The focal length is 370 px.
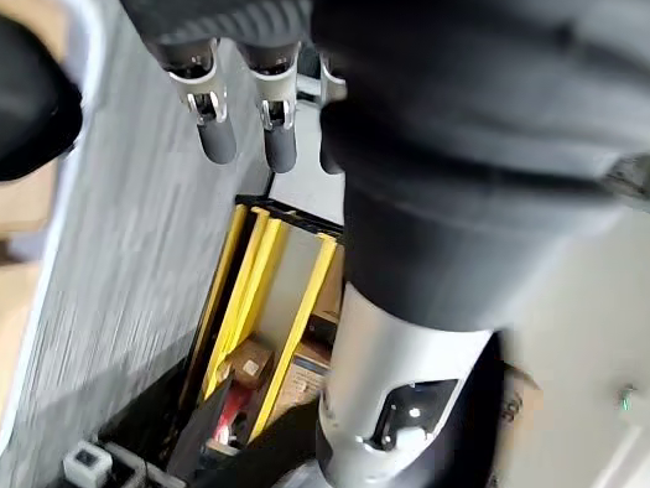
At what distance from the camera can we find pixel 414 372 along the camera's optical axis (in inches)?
3.67

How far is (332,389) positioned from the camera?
11.7 cm

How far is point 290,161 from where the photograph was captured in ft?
0.671

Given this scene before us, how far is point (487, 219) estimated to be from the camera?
66 mm

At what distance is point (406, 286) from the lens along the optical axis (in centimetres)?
8.1

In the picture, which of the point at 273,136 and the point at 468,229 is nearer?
the point at 468,229

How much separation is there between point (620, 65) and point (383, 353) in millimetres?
71

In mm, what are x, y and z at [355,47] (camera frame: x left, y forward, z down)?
(-5, 64, -32)

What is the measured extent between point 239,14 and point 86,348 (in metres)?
1.391

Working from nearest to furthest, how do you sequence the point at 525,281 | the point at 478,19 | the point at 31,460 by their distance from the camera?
the point at 478,19 < the point at 525,281 < the point at 31,460

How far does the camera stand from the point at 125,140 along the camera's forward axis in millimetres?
1044

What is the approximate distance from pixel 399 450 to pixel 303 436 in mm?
74

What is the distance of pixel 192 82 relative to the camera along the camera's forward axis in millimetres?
128

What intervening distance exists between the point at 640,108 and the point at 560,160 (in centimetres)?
1.1

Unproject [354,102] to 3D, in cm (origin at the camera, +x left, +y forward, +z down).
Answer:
(-0.6, 7.2, -2.7)

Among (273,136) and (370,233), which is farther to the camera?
(273,136)

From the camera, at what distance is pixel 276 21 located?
8.2 cm

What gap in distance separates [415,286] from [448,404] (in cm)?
5.0

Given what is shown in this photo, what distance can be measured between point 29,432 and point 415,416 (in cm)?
140.5

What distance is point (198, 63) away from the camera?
0.377 feet

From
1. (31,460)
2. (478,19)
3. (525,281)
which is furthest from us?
(31,460)

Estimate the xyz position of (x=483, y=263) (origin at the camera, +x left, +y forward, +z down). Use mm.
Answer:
(-31, 73, 4)

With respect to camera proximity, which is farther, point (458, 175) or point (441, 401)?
point (441, 401)
